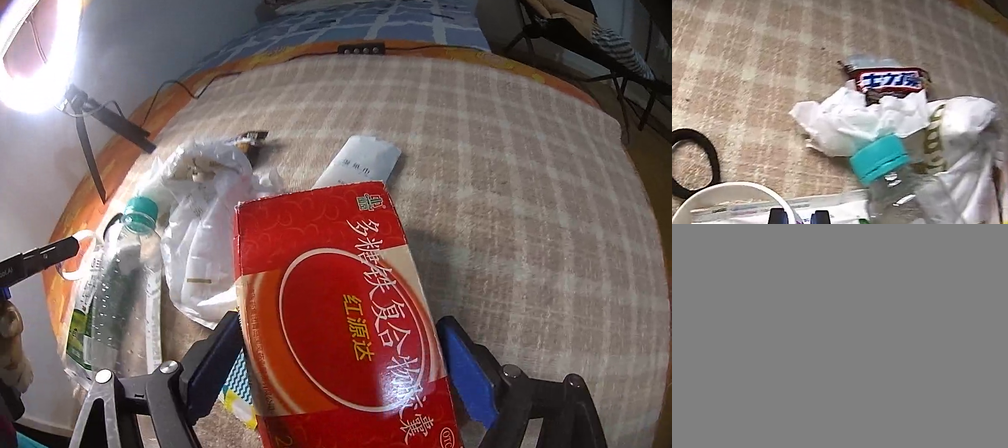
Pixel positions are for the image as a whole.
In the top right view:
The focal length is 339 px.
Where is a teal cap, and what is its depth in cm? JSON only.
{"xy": [883, 161], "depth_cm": 18.3}
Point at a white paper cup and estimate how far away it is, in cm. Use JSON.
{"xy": [708, 222], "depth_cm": 15.9}
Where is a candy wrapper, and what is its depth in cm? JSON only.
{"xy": [891, 82], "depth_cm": 25.3}
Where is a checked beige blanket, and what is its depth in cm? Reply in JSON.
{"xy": [741, 19], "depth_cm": 25.6}
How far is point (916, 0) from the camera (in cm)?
37.6
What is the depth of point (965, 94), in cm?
31.7
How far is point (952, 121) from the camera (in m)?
0.204
